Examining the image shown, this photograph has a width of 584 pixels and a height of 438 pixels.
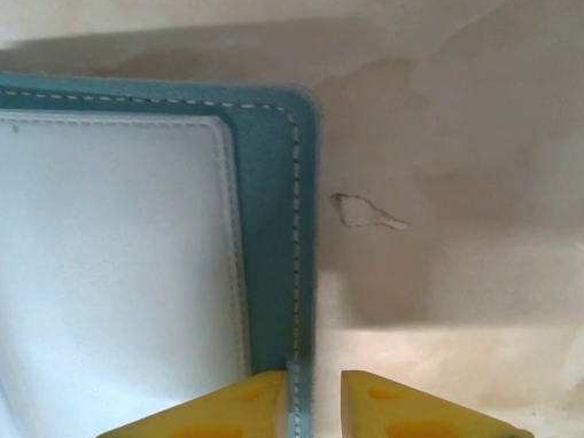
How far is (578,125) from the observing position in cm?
8.1

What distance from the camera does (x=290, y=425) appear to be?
9.9 cm

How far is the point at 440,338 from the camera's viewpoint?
10.5 centimetres

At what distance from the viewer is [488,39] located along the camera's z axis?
0.249 ft

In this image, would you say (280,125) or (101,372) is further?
(101,372)

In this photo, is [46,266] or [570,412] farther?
[570,412]

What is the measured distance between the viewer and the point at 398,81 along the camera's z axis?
0.080 m

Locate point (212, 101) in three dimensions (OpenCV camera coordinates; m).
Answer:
(-0.013, -0.019, 0.074)

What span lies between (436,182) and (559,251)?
0.105 ft

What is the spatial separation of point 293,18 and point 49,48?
44 millimetres

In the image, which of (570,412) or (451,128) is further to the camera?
(570,412)

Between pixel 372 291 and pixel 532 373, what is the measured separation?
0.048m

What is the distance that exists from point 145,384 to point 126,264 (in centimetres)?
3.1

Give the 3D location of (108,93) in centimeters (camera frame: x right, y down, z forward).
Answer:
(-3.0, -2.1, 7.5)

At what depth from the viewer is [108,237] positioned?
0.083m

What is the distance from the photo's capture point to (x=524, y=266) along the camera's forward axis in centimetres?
9.5

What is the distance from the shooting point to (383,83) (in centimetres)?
8.1

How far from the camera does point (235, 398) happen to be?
0.078 meters

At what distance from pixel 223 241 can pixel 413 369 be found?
0.061 meters

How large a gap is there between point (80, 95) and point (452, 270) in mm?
79

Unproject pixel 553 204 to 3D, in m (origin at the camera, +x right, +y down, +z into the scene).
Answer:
(0.053, -0.003, 0.088)
